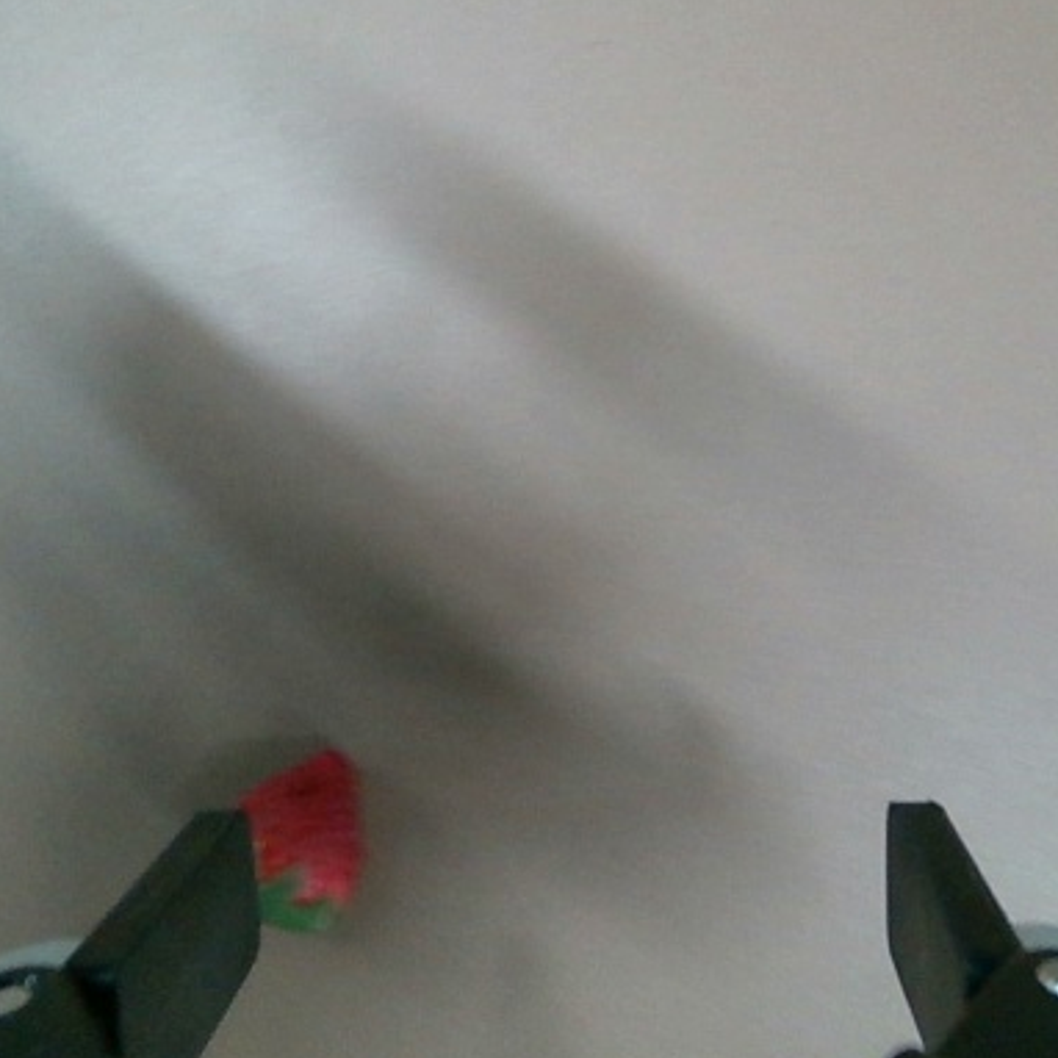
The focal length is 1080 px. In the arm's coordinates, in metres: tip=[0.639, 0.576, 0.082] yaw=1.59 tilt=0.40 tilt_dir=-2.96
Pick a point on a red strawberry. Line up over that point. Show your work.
Red strawberry: at (308, 832)
Where the gripper would land: (617, 800)
Error right in the picture ≈ -0.065 m
Error up in the picture ≈ -0.005 m
Picture right, in the arm's axes = (cos(yaw), sin(yaw)) = (cos(1.59), sin(1.59)) = (-0.019, 1.000)
Picture up, in the arm's axes = (-sin(yaw), cos(yaw)) = (-1.000, -0.019)
Move = error right * picture right + error up * picture up = -0.065 * (-0.019, 1.000) + (-0.005) * (-1.000, -0.019) = (0.006, -0.065) m
Goal = tip + move = (0.639, 0.576) + (0.006, -0.065) = (0.645, 0.511) m
Length of the move = sqrt(0.006^2 + (-0.065)^2) = 0.065 m
Lined up before moving (within 0.02 m)? 0.065 >= 0.02, so no
